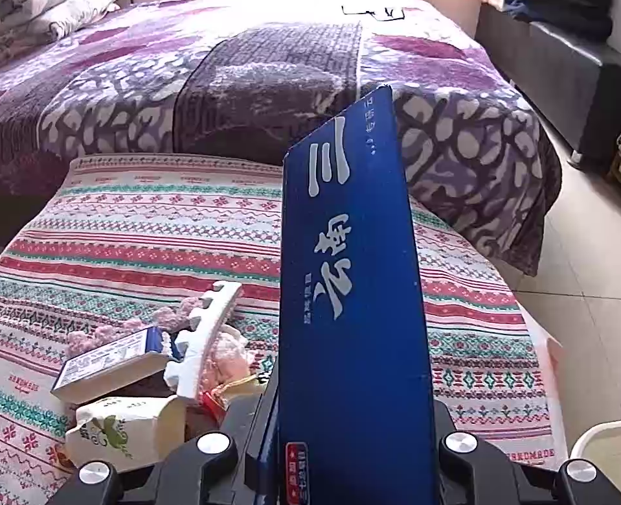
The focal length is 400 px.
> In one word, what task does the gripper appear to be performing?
Grasping
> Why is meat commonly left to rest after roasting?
Resting allows the meat to retain more of its juices when it is carved.
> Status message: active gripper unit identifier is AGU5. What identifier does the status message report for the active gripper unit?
The reported identifier is AGU5.
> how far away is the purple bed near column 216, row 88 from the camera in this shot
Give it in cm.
I'd estimate 52.5 centimeters.
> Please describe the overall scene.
The view shows an indoor room with a bed covered in purple patterned bedding, a dark bench and a pale tiled floor. In the foreground, a black gripper holds a tall blue box over a surface covered with a red, green and white striped cloth. A small group of packages and other objects lies to the left of the box.
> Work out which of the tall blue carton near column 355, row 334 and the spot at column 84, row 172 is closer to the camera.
The tall blue carton near column 355, row 334, it seems.
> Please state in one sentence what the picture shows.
A gripper holds a tall blue box with white Chinese characters above a patterned cloth on which several small items lie, with a bed behind it.
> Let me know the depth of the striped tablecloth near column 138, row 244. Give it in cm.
It's 38.9 centimeters away.
